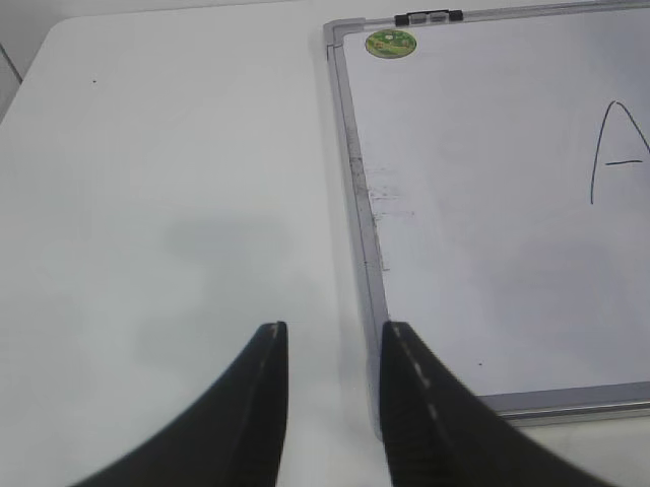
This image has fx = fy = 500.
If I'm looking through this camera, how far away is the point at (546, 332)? It's about 32.4 cm away.
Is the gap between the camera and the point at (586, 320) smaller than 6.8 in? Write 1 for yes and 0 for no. 0
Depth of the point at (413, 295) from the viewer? Roughly 34.7 cm from the viewpoint.
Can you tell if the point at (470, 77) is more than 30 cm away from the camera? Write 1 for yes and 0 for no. 1
